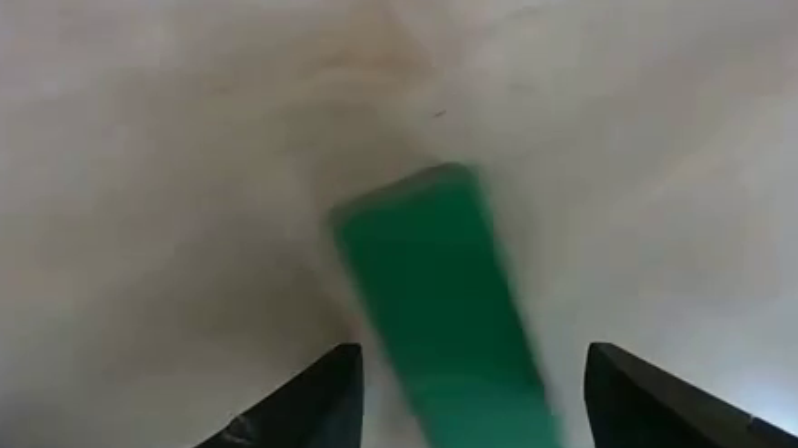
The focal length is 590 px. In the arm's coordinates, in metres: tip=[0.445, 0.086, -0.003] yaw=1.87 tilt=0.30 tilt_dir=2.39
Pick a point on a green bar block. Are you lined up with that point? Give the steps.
Green bar block: pixel (454, 352)
Going straight down, the gripper lands at: (489, 374)
Error right in the picture: about -0.007 m
Error up in the picture: about 0.004 m
Picture right, in the arm's axes = (cos(yaw), sin(yaw)) = (cos(1.87), sin(1.87)) = (-0.295, 0.956)
Picture up, in the arm's axes = (-sin(yaw), cos(yaw)) = (-0.956, -0.295)
Move = error right * picture right + error up * picture up = -0.007 * (-0.295, 0.956) + 0.004 * (-0.956, -0.295) = (-0.002, -0.008) m
New position = tip + move = (0.445, 0.086) + (-0.002, -0.008) = (0.443, 0.078) m
Distance to move = sqrt((-0.002)^2 + (-0.008)^2) = 0.008 m
Lined up (within 0.02 m)? 0.008 < 0.02, so yes
